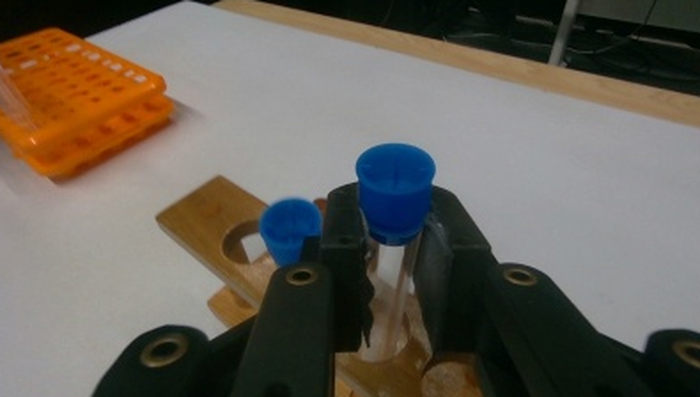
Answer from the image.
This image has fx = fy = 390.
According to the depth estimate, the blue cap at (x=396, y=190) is 0.073 m from the camera.
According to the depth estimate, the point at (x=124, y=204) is 0.298 m from the camera.
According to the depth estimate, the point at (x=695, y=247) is 0.234 m from the camera.
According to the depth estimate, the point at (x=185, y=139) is 0.357 m from the camera.
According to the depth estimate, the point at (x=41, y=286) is 0.248 m from the camera.
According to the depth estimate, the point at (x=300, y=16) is 0.612 m from the camera.
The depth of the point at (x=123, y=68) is 0.364 m.
